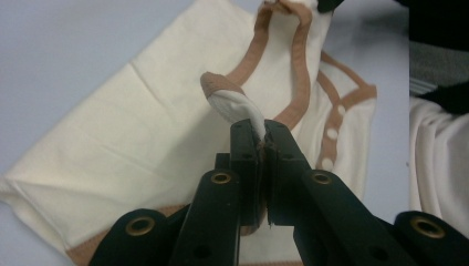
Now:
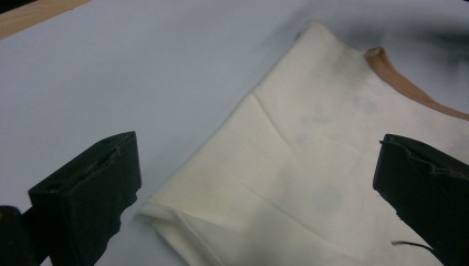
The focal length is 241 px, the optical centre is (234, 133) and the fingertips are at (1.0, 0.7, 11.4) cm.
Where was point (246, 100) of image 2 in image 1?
[122, 69]
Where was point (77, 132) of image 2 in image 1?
out of view
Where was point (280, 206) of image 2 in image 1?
[141, 162]
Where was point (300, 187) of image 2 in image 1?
[166, 142]
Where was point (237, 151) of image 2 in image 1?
[103, 117]
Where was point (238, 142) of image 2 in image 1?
[106, 109]
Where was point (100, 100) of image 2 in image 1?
out of view
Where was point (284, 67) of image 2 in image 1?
[168, 33]
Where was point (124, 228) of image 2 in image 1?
out of view
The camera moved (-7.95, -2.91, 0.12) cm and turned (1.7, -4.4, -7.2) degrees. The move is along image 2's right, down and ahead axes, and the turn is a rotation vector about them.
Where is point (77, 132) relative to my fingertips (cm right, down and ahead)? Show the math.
Match in image 1: out of view, so can't triangulate
Depth by eye ≈ 19.1 cm
Right of the camera = (x − centre x) × depth / focal length = (77 − 234) × 19.1 / 241 = -12.4 cm
Down from the camera = (y − centre y) × depth / focal length = (132 − 133) × 19.1 / 241 = -0.1 cm
From the fingertips = (right, down, depth) − fingertips = (-12.4, -0.1, 19.1) − (1.0, 0.7, 11.4) = (-13.4, -0.8, 7.7) cm
Would closing now pinch that exact spot? no
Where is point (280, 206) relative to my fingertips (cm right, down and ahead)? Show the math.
Match in image 1: (141, 162)
Lens distortion: small
Without the rotation = (141, 162) rotated by (-1.7, 4.4, 7.2) degrees = (158, 158)
Parallax in x = 158 − 280 = -122 px
Pixels from centre = 158 − 234 = -76 px
Depth = (focal length × move right − pixels from centre × move ahead) / parallax = (241 × (-7.95) − (-76) × 0.12) / (-122) = (-1915.95 − (-9.12)) / (-122) = -1906.83 / (-122) = 15.6 cm
Right of the camera = (x − centre x) × depth / focal length = (280 − 234) × 15.6 / 241 = 3.0 cm
Down from the camera = (y − centre y) × depth / focal length = (206 − 133) × 15.6 / 241 = 4.7 cm
From the fingertips = (right, down, depth) − fingertips = (3.0, 4.7, 15.6) − (1.0, 0.7, 11.4) = (2.0, 4.0, 4.2) cm
Would closing now pinch that exact spot? no
